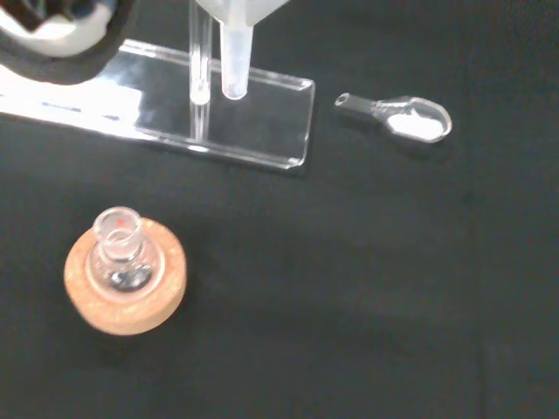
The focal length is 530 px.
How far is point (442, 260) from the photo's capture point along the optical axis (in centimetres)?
44.2

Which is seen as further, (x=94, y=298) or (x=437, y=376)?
(x=437, y=376)

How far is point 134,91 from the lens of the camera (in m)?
0.47

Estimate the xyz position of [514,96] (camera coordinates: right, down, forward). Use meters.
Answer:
(0.234, -0.115, 0.544)

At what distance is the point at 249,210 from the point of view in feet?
1.42

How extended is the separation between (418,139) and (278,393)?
264 mm

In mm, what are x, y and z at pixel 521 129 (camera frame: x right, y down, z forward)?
(233, -79, 524)

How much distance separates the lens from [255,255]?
1.366 ft

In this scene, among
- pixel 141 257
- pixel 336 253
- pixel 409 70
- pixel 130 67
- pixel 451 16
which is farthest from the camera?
pixel 451 16

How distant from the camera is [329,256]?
0.43 meters

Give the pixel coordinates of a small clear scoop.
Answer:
(398, 117)

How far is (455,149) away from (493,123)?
57 millimetres

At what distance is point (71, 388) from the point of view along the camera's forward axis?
0.35 metres

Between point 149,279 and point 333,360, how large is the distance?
0.14 m

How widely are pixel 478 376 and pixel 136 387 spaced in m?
0.25

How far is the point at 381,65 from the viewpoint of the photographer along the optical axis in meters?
0.53

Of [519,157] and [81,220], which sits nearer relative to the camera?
[81,220]

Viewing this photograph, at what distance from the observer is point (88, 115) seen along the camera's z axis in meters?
0.45
